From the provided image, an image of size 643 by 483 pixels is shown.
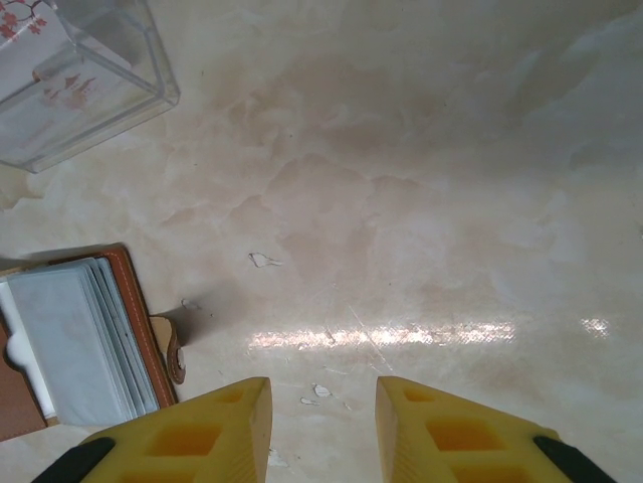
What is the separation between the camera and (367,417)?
19.4 cm

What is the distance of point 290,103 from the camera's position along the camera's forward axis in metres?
0.17

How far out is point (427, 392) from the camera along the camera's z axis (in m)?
0.08

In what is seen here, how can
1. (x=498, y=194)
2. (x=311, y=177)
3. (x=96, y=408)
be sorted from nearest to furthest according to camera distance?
1. (x=498, y=194)
2. (x=311, y=177)
3. (x=96, y=408)

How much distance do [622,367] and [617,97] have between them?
102mm

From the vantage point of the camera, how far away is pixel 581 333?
6.08 inches

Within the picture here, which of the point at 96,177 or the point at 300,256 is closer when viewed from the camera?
the point at 300,256

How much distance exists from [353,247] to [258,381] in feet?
0.32

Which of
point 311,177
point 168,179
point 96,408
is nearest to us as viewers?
point 311,177

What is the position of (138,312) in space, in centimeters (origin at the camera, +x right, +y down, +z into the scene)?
(-10.0, 3.6, 21.5)

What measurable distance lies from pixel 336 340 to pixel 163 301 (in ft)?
0.32

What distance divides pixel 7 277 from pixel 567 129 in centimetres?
28.8

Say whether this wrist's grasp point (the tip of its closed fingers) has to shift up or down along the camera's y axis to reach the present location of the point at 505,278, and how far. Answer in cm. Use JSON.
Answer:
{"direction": "up", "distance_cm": 2.2}

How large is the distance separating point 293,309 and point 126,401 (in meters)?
0.12

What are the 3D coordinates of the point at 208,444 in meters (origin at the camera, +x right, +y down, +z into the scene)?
(-0.020, 0.035, 0.070)

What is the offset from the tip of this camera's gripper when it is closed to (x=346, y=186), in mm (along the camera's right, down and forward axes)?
(10, -60, 74)

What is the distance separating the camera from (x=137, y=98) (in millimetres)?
185

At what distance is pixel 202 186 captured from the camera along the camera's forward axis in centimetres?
18.8

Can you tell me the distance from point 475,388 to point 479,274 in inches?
2.10

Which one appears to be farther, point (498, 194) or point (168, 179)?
point (168, 179)

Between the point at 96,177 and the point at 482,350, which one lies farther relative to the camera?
the point at 96,177

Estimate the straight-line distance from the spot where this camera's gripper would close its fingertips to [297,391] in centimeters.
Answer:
11.7

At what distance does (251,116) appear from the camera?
17.2 centimetres

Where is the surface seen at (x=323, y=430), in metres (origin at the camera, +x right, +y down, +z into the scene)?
(0.001, 0.095, 0.204)

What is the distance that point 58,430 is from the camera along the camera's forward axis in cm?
27.2

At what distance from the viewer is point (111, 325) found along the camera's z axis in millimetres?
216

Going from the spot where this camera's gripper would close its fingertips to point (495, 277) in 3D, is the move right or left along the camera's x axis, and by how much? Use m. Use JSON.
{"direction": "right", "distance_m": 0.070}
